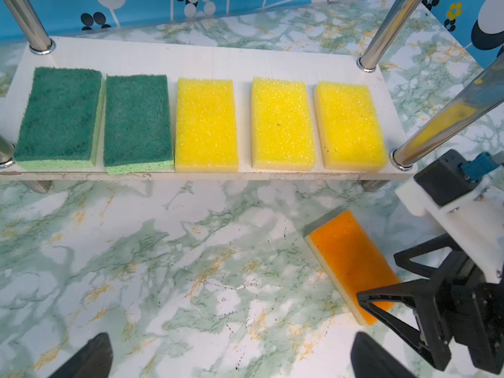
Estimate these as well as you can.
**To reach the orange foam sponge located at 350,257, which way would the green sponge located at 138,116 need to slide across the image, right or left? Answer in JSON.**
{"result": "right"}

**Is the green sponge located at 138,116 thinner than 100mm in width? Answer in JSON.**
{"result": true}

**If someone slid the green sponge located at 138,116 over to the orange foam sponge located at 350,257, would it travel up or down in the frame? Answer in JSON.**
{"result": "down"}

